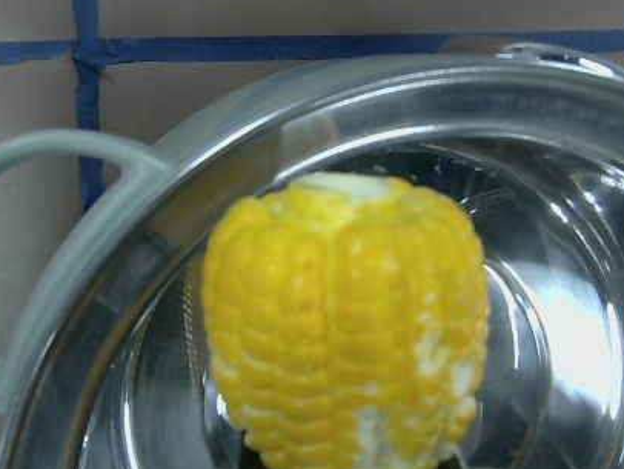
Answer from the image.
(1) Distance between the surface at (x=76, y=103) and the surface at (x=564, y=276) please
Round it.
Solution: Around 0.19 metres
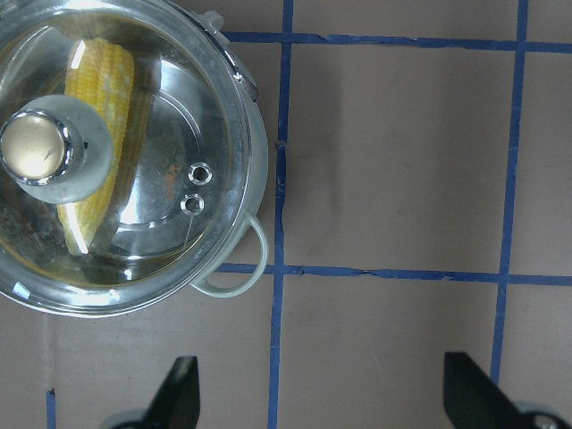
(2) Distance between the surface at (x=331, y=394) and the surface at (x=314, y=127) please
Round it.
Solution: Around 0.29 metres
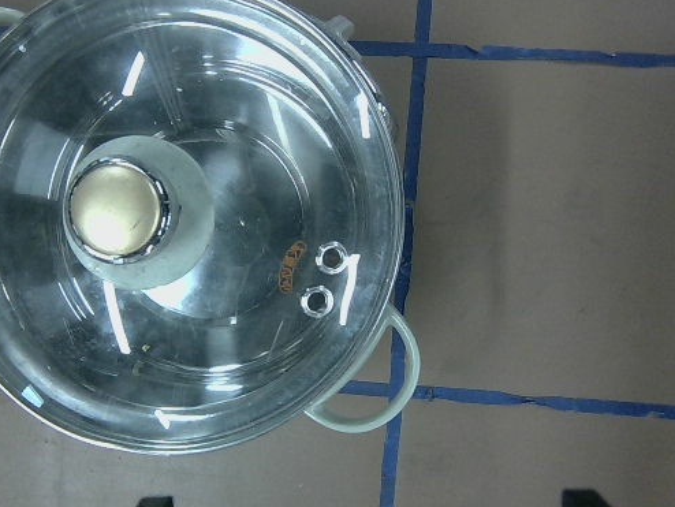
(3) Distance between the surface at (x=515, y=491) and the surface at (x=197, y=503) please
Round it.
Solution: Around 0.23 metres
